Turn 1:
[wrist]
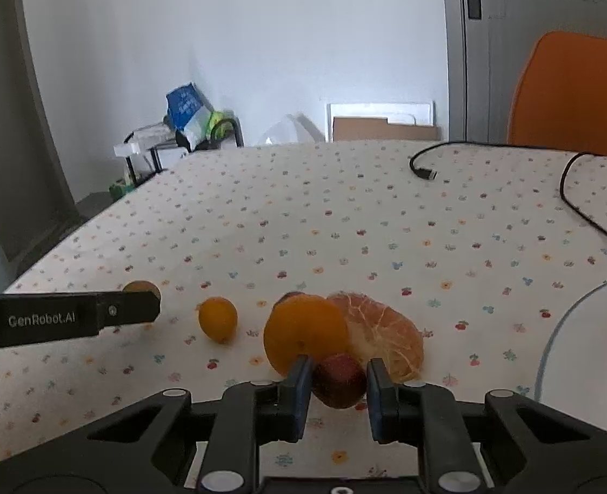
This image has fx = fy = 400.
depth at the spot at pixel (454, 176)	39 cm
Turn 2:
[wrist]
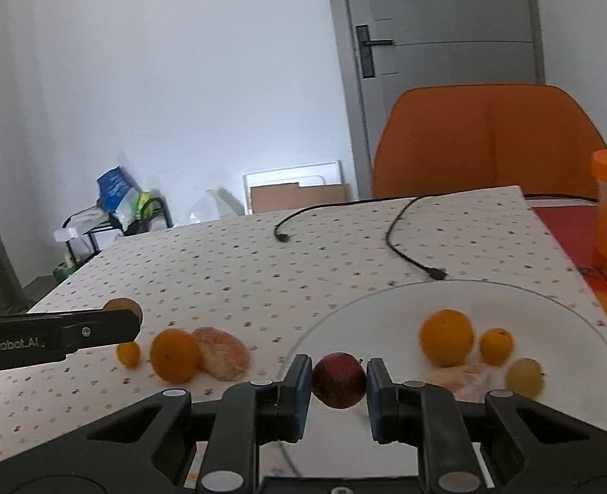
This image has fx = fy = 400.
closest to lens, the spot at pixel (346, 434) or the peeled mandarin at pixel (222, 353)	the spot at pixel (346, 434)
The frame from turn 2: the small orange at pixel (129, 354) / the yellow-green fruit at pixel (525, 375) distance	33 cm
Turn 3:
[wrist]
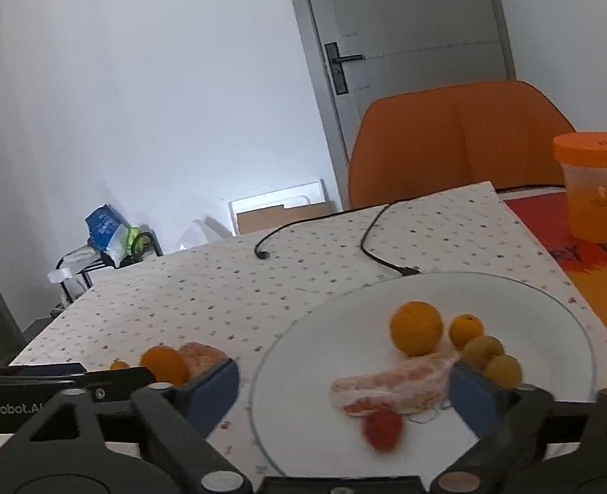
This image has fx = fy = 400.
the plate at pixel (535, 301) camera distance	25 cm
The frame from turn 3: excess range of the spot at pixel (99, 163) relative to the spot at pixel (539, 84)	69 cm
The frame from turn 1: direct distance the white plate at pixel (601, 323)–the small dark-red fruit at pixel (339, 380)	14 cm
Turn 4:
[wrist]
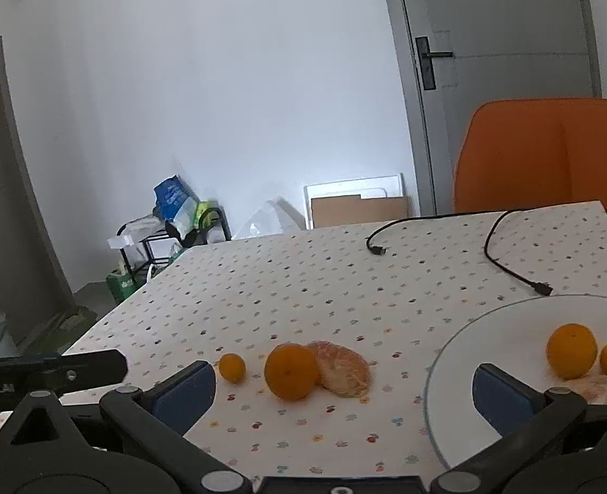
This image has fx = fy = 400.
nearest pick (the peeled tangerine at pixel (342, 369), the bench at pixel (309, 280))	the peeled tangerine
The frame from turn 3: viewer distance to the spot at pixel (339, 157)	181 cm
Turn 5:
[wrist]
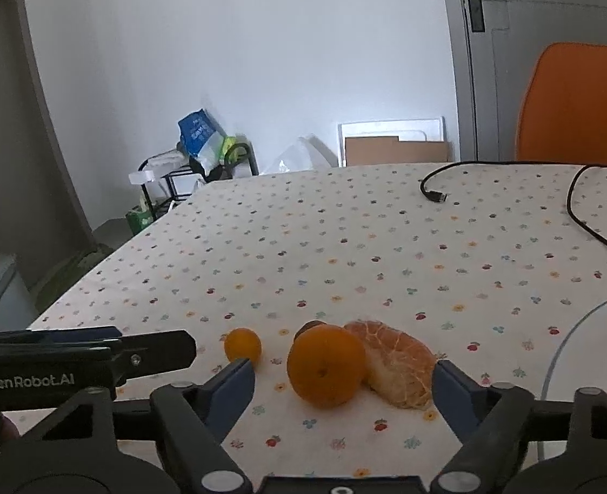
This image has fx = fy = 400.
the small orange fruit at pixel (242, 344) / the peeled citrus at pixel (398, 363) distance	10 cm
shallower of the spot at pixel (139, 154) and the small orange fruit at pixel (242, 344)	the small orange fruit at pixel (242, 344)
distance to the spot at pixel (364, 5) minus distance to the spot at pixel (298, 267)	112 cm
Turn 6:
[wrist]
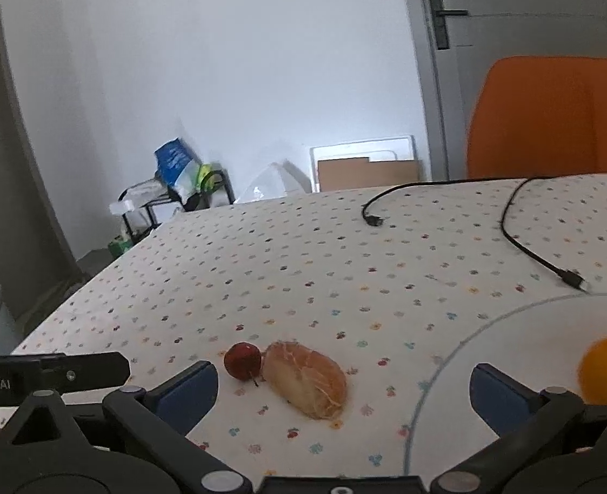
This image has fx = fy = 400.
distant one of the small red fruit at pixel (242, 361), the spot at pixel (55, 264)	the spot at pixel (55, 264)
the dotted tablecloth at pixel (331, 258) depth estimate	40 cm
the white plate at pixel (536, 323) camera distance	20 cm
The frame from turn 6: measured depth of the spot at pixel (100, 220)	255 cm
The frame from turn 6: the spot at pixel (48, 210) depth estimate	243 cm
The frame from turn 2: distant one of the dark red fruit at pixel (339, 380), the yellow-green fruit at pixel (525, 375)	the yellow-green fruit
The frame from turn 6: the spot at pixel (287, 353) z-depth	26 cm
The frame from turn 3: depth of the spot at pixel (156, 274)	63 cm
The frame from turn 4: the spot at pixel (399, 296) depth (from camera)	41 cm
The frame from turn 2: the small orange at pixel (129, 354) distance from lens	34 cm
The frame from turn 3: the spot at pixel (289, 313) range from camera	40 cm
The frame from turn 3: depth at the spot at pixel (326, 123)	176 cm
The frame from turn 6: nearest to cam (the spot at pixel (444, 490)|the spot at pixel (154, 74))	the spot at pixel (444, 490)
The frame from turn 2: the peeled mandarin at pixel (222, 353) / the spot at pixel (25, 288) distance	297 cm
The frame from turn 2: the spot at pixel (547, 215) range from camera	47 cm
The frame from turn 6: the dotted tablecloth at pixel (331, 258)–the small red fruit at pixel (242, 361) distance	17 cm
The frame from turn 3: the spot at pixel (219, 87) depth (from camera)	177 cm
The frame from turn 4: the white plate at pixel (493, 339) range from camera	27 cm
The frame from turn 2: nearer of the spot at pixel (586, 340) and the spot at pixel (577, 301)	the spot at pixel (586, 340)
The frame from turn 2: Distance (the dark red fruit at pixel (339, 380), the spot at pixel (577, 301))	28 cm
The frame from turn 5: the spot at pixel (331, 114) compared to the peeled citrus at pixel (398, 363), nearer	the peeled citrus at pixel (398, 363)
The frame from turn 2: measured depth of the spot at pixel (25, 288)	248 cm
